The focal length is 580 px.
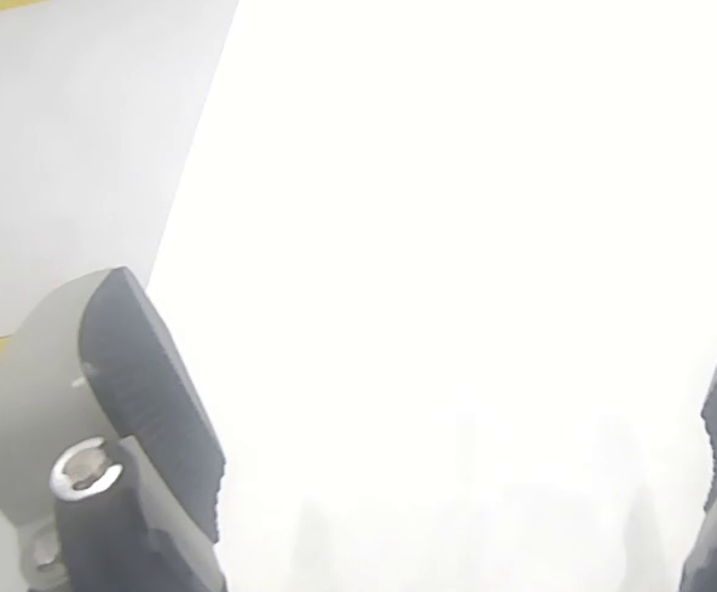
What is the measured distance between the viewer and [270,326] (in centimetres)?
27.4

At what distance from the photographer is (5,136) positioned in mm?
1770

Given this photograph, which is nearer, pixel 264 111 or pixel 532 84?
pixel 532 84

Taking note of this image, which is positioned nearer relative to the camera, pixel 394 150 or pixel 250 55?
pixel 394 150

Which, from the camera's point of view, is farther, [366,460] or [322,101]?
[322,101]

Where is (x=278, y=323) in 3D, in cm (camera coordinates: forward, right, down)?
(27.4, -3.6, 1.3)

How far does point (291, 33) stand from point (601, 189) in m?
0.254

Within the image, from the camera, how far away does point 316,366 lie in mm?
256

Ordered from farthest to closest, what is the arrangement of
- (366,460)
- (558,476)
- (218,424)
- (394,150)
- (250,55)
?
(250,55)
(394,150)
(218,424)
(366,460)
(558,476)

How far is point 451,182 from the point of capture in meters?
0.295

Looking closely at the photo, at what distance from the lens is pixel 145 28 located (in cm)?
190.6

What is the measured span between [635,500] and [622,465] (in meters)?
0.013

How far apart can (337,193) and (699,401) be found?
0.658 ft

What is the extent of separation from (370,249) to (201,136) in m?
0.151

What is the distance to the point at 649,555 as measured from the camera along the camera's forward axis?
0.590 feet

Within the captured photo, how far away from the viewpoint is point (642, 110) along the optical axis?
29.0 cm

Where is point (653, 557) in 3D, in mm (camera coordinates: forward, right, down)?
(179, 97, 88)

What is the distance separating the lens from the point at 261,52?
40.5 cm

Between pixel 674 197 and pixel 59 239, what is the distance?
1483 mm

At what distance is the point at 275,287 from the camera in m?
0.286

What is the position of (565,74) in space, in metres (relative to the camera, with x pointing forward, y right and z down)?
(0.319, 0.119, -0.129)

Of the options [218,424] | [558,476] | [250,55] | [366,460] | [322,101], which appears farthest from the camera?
[250,55]

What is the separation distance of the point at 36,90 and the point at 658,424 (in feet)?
6.863
